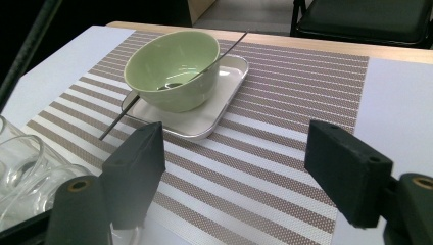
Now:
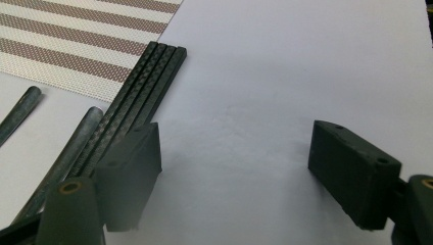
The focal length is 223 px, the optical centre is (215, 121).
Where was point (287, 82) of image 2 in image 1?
out of view
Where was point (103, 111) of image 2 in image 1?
out of view
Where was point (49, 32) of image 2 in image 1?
[233, 213]
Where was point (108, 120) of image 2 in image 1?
out of view
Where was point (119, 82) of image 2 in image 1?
out of view
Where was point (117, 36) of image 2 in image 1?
[292, 228]
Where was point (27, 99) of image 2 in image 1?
out of view
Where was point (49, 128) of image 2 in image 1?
out of view
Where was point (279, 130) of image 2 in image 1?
out of view
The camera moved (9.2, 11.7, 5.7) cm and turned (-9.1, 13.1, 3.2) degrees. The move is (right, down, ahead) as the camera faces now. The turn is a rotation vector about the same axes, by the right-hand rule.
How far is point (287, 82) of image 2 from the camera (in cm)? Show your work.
In image 1: out of view, so can't triangulate
Depth by eye ≈ 13.0 cm
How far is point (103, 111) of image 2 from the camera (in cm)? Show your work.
In image 1: out of view, so can't triangulate
Depth by eye ≈ 12.5 cm
